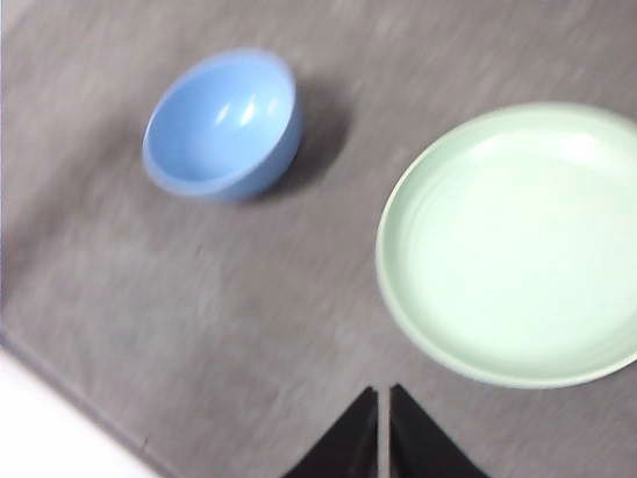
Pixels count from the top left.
In the pointing direction, the distance still to close between the jaws and the plate at 543,242 is 0.23 m.
For the fingers to line up with the plate at 543,242, the hand should shift 0.11 m to the right.
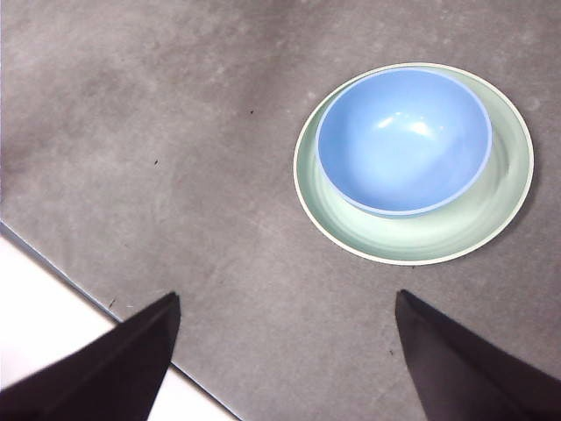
In the pointing direction, the distance still to close between the jaws and the plate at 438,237 is 0.20 m.
For the fingers to line up with the plate, the hand should shift 0.13 m to the right.
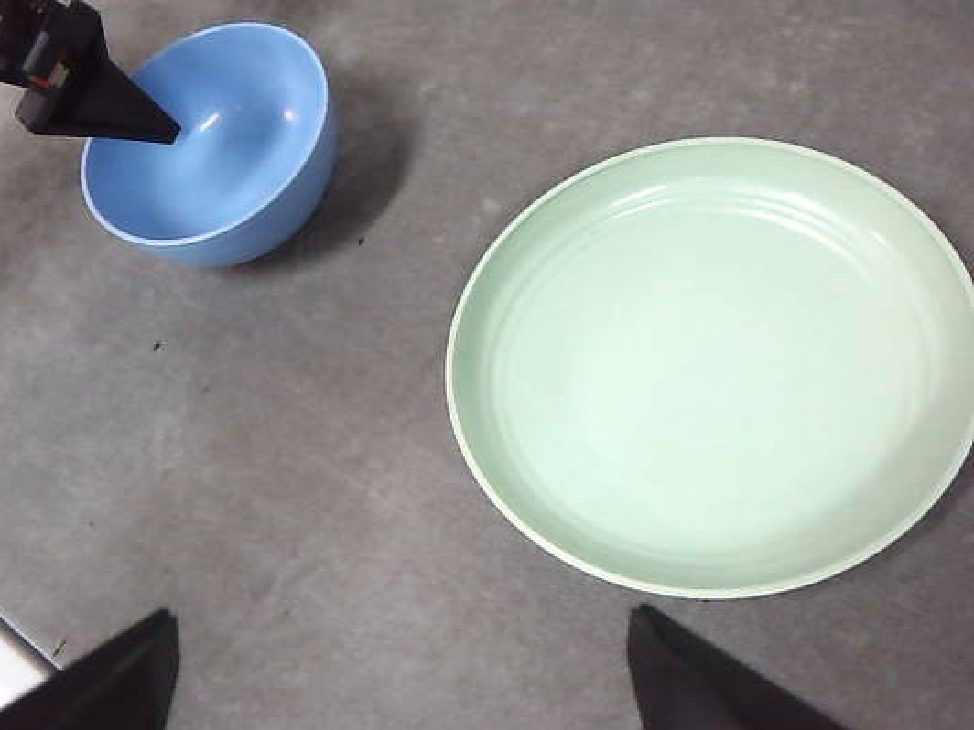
In the pointing direction, the distance still to close between the jaws and the bowl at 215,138 is 0.39 m.
For the fingers to line up with the plate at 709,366, the hand should shift 0.13 m to the right.
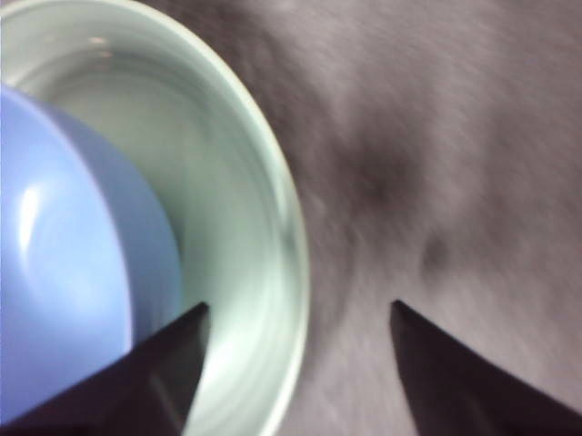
In the pointing direction, the distance still to close between the jaws and the blue bowl at 65,254 is 0.05 m.
For the fingers to line up with the blue bowl at 65,254, the hand should shift 0.10 m to the left.
